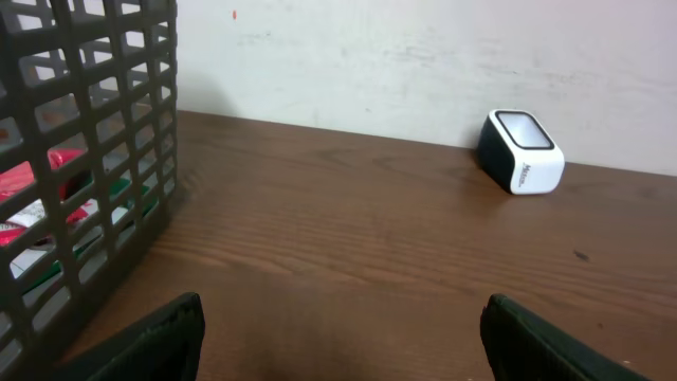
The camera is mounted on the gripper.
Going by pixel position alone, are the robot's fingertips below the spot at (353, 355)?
no
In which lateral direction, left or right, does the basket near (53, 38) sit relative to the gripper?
left
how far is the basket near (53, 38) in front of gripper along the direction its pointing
about 10.8 cm
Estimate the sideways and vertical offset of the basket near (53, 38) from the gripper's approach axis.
left by 13.8 cm; up by 6.6 cm
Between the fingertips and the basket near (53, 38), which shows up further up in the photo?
the basket near (53, 38)
